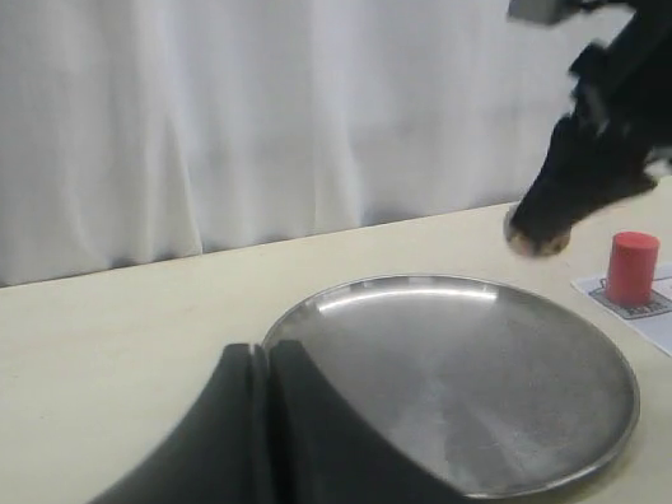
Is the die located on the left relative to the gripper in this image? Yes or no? No
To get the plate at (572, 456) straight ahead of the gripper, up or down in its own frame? Down
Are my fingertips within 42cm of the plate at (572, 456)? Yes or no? Yes
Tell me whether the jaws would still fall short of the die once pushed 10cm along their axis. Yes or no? Yes
